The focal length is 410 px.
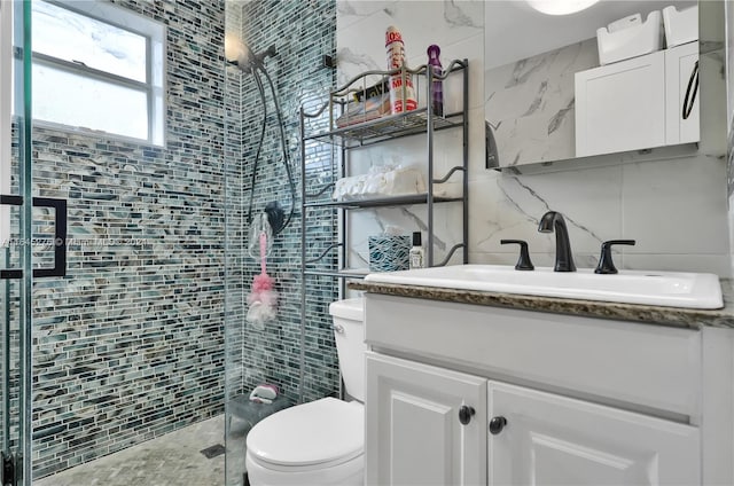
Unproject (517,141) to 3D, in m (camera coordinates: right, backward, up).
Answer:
(0.48, -1.32, 0.33)

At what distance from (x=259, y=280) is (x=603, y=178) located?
54.9 inches

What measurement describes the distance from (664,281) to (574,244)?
0.32 metres

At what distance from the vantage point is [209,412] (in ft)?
7.60

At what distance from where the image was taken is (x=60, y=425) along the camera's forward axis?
5.98ft

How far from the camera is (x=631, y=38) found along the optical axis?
1.10m

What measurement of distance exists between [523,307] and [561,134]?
2.30 feet

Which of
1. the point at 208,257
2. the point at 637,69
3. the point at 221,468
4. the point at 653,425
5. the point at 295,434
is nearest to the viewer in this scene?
the point at 653,425

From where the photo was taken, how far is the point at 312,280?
6.23 feet

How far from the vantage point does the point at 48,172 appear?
1.81m

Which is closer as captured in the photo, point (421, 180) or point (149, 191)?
point (421, 180)

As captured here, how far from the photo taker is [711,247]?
103 centimetres

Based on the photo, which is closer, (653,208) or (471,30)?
(653,208)

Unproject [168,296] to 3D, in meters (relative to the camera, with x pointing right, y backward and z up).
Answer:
(-1.06, -2.19, -0.29)

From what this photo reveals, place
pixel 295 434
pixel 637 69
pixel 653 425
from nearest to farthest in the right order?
1. pixel 653 425
2. pixel 637 69
3. pixel 295 434

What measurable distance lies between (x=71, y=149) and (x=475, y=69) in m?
1.80

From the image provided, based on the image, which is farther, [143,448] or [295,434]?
[143,448]

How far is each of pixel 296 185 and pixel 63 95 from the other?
1.14m

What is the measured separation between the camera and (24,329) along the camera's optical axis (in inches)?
43.5

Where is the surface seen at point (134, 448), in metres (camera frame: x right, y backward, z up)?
(-1.15, -2.03, -1.02)

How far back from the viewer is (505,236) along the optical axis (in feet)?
4.55

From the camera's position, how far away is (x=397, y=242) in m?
1.55

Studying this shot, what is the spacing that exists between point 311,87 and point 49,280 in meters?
1.45
